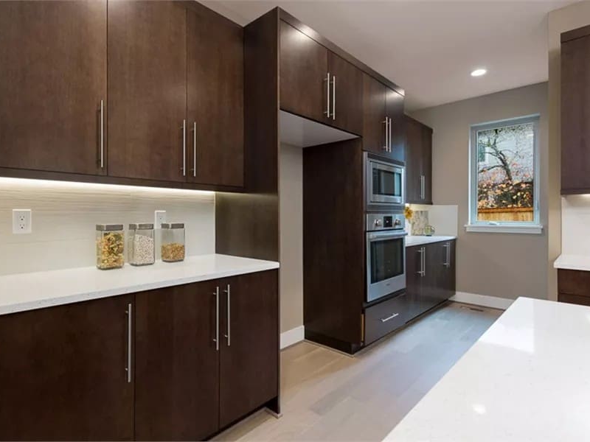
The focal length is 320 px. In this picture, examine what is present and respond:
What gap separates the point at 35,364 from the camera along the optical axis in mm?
1129

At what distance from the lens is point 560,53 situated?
2.33 metres

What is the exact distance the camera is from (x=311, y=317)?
3.03 m

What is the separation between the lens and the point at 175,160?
70.4 inches

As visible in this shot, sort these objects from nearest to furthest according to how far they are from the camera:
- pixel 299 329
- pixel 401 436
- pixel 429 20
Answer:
pixel 401 436
pixel 429 20
pixel 299 329

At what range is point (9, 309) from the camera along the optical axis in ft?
3.49

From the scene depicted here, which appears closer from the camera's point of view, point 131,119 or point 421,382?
point 131,119

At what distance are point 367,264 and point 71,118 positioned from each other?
7.17ft

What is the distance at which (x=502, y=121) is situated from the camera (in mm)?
4023

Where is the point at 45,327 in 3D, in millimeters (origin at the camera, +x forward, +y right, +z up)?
(1145, -888, -379)

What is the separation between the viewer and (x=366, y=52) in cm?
309

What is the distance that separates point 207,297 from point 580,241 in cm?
270

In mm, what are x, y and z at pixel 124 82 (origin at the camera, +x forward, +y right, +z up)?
(1583, -841, 684)

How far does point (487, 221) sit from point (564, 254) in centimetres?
186

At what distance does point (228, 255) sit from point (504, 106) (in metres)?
3.92

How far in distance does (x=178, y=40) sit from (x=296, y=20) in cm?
75

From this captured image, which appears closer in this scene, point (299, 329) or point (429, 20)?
point (429, 20)

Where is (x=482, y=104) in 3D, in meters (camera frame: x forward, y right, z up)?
(4.15, 2.44, 1.52)

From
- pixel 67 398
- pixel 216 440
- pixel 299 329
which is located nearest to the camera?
pixel 67 398

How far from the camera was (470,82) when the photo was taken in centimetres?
376

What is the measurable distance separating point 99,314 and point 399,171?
270cm

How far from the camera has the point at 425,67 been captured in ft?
11.0

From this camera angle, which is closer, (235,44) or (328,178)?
(235,44)
